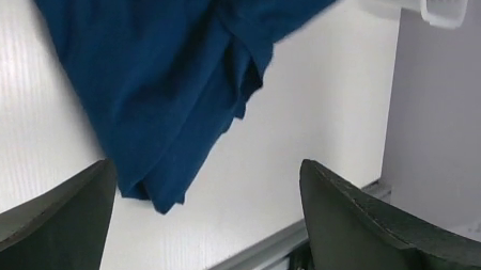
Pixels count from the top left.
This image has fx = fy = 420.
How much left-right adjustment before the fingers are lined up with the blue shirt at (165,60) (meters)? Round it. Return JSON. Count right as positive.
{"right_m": -0.04}

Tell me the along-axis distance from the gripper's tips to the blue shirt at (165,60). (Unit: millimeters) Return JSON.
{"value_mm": 205}

